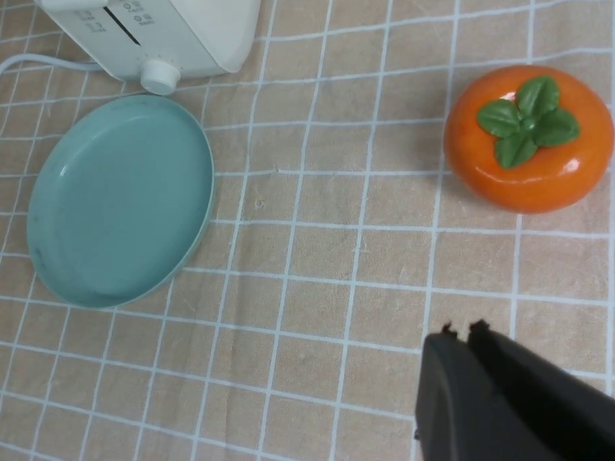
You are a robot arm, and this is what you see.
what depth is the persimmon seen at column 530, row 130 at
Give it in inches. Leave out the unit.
13.1

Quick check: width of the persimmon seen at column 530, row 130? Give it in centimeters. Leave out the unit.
8.5

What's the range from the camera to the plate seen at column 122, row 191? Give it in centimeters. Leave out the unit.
51.3

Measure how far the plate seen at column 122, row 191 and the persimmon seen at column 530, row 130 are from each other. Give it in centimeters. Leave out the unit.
31.1

